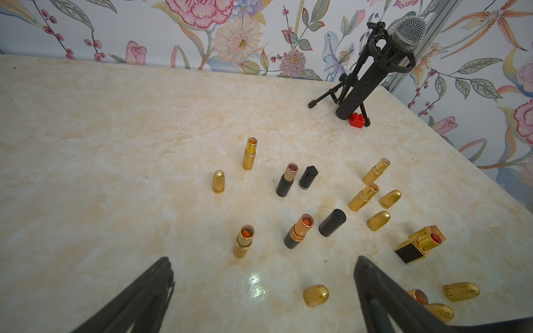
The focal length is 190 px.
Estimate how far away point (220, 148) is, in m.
0.351
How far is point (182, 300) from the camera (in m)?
0.202
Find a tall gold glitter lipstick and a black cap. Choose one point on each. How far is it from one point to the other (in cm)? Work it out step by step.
Tall gold glitter lipstick: pixel (252, 141), depth ≈ 30.0 cm
Black cap: pixel (308, 177), depth ≈ 31.6 cm
Gap across the image ≈ 10.8 cm
Depth gap = 31.6 - 30.0 = 1.6 cm
Distance = √(gap across the image² + depth gap²) = √(10.8² + 1.6²) = 10.9 cm
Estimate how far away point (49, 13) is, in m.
0.389
